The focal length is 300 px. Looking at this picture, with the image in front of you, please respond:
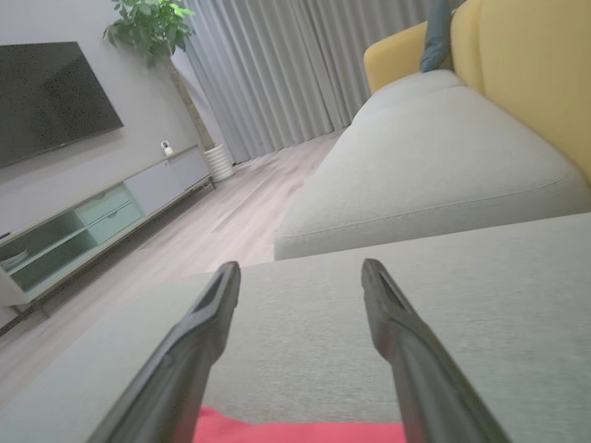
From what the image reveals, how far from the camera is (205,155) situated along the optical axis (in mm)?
3384

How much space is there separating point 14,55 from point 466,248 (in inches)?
118.99

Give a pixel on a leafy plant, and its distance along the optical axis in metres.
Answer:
(148, 24), 2.947 metres

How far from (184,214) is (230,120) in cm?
183.9

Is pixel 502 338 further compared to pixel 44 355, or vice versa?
pixel 44 355

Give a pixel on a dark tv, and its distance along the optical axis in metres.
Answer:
[7, 98], 2.004 metres

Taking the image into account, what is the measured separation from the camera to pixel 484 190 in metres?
0.479

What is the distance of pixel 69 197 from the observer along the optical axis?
224.0 centimetres

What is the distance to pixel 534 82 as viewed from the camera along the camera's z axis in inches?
26.21

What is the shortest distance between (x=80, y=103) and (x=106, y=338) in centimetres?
268.8

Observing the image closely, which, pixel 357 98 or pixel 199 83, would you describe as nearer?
pixel 357 98

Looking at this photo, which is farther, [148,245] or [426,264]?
[148,245]

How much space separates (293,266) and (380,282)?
0.334 m

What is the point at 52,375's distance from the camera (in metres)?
0.413

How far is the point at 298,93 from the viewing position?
3.736m

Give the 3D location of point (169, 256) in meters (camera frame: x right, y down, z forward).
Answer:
(-0.791, 0.224, 1.897)

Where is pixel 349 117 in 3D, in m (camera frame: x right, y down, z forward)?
(0.644, -1.221, 3.691)

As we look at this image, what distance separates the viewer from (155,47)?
121.79 inches

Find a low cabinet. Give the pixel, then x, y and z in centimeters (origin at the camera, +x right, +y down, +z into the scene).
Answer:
[86, 228], at (-142.4, 4.9, 205.4)

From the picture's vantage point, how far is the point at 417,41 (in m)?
2.275
